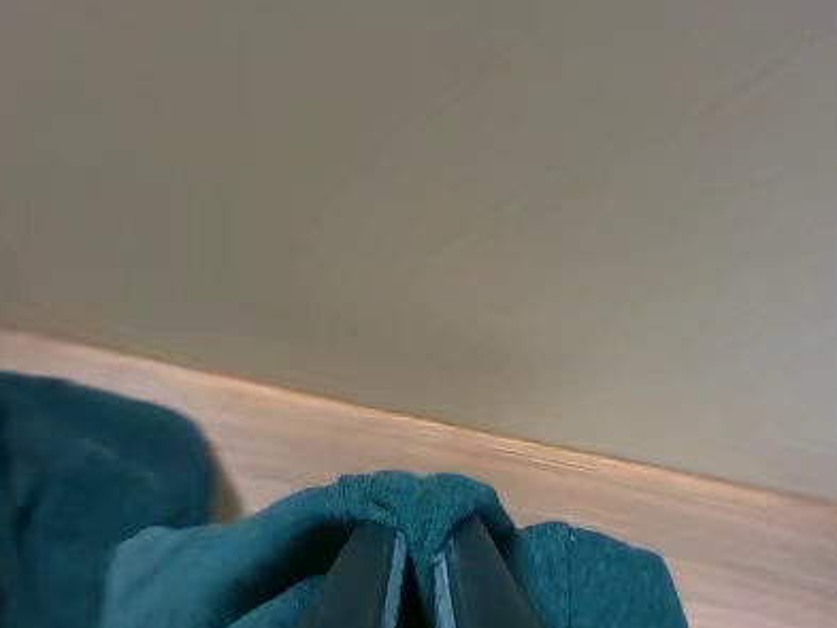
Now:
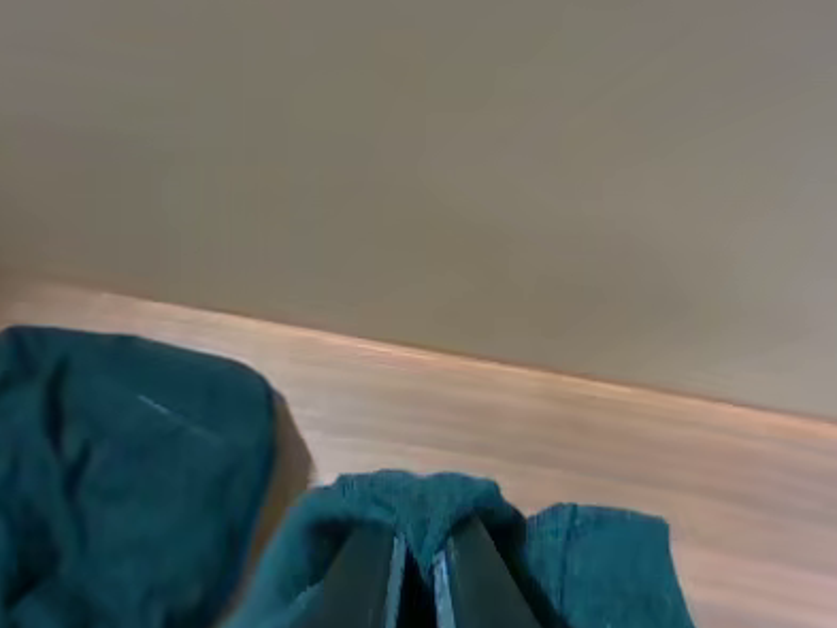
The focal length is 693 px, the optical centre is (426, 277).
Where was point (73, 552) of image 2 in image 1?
[21, 593]
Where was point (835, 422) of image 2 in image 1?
[685, 473]
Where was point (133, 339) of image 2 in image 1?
[65, 383]
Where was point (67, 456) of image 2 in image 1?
[17, 498]
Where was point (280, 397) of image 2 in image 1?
[214, 443]
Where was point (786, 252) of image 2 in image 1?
[660, 334]
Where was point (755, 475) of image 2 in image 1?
[624, 517]
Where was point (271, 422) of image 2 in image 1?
[208, 466]
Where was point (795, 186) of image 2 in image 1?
[671, 284]
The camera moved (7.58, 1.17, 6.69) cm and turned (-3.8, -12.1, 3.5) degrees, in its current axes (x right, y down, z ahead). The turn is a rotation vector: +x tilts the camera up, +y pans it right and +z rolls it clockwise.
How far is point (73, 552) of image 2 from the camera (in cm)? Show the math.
In image 1: (21, 593)
Lens distortion: small
Corrected for the turn = (21, 593) rotated by (3.8, 12.1, -3.5) degrees = (222, 531)
Shift in x = 222 - 73 = 149 px
Pixels from centre = 222 - 426 = -204 px
Depth = (focal length * move right - pixels from centre * move ahead) / shift = (693 * 7.58 - (-204) * 6.69) / 149 = (5252.94 - (-1364.76)) / 149 = 6617.7 / 149 = 44.4 cm
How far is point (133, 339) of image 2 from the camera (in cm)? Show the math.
In image 1: (65, 383)
Lens distortion: small
Corrected for the turn = (65, 383) rotated by (3.8, 12.1, -3.5) degrees = (242, 345)
Shift in x = 242 - 133 = 109 px
Pixels from centre = 242 - 426 = -184 px
Depth = (focal length * move right - pixels from centre * move ahead) / shift = (693 * 7.58 - (-184) * 6.69) / 109 = (5252.94 - (-1230.96)) / 109 = 6483.9 / 109 = 59.5 cm
